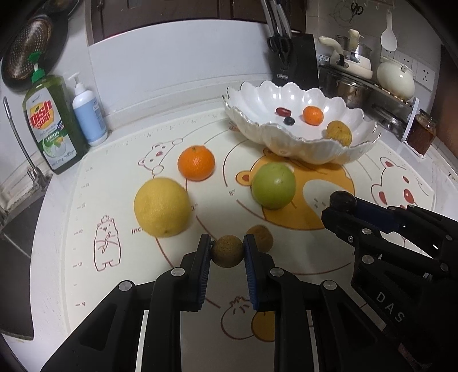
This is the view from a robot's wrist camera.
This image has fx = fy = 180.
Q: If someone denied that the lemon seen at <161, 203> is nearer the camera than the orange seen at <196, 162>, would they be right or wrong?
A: wrong
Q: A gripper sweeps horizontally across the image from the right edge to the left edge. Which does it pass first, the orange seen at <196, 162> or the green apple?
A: the green apple
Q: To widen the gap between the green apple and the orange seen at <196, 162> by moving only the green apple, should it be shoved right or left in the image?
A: right
